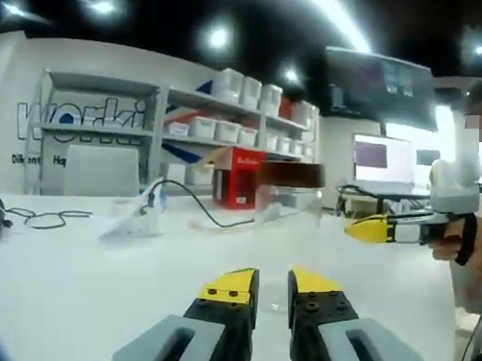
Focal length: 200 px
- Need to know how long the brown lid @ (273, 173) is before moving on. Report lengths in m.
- 0.071m
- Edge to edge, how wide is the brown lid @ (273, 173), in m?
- 0.025m
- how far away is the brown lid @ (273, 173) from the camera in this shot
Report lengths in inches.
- 8.0in
